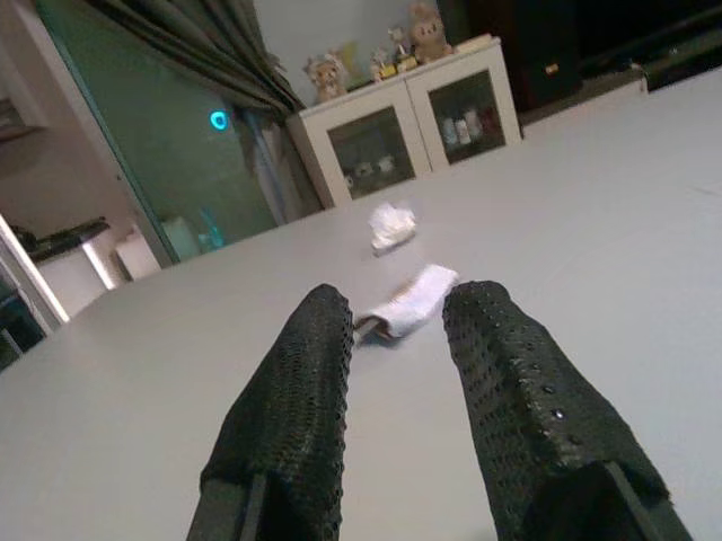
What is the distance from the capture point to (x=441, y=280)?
1.099 feet

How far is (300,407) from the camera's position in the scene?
0.063 m

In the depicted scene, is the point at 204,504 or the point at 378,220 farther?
the point at 378,220

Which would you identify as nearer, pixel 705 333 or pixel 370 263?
pixel 705 333

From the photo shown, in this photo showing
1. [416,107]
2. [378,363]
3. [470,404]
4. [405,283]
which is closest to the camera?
[470,404]

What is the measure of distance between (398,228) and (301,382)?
0.408 meters

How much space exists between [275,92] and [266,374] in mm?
1393

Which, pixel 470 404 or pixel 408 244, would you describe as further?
pixel 408 244

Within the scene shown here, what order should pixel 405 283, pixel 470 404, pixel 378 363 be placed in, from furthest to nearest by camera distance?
pixel 405 283, pixel 378 363, pixel 470 404

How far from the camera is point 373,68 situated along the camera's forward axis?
1361 millimetres

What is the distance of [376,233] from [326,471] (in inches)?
16.59

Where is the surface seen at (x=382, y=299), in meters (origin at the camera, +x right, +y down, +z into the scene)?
(0.013, 0.024, 0.380)

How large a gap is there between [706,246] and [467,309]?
0.281 meters

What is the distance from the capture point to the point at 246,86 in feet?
4.258

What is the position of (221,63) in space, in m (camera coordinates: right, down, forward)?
(-0.410, -0.583, 1.273)

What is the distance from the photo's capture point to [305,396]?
65 mm

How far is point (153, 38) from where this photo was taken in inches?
48.32

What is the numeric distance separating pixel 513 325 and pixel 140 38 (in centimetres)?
145.9

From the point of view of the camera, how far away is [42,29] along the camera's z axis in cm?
119.6

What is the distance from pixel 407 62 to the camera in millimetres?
1374

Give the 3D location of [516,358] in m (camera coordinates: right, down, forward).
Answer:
(0.022, 0.013, 0.068)

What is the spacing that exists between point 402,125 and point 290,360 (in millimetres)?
1255

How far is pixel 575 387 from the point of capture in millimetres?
64
